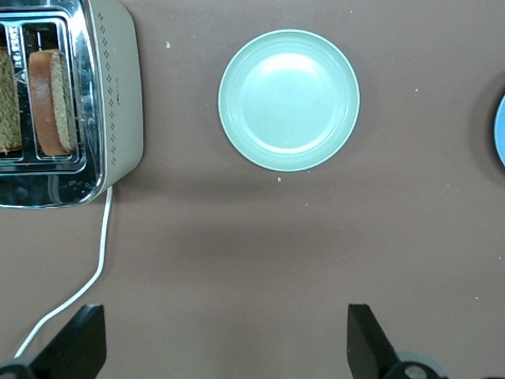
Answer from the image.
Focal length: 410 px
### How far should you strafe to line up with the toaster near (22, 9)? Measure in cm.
21.9 to the left

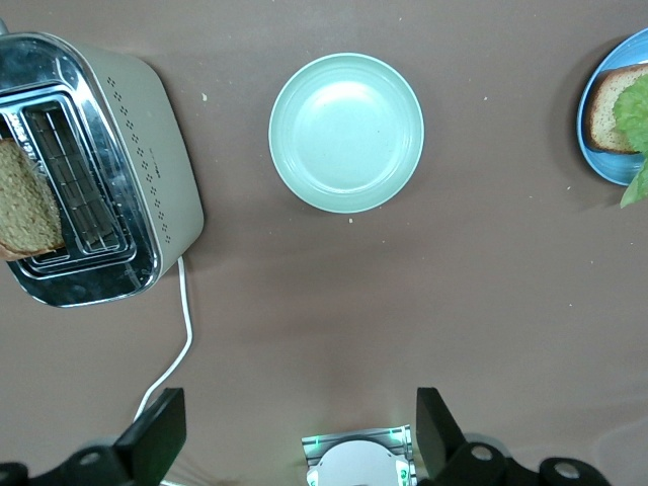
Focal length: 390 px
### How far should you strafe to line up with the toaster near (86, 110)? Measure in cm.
19.9 to the left

